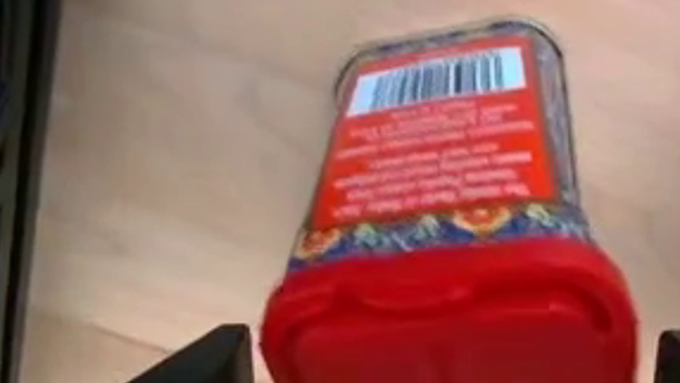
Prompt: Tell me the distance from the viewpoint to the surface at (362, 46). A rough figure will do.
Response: 162mm

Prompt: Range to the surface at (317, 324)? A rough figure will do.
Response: 89mm

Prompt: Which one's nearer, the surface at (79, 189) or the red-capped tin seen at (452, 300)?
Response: the red-capped tin seen at (452, 300)

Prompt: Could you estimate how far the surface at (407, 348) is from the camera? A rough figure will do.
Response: 88mm

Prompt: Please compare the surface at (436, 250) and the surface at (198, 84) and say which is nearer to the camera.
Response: the surface at (436, 250)

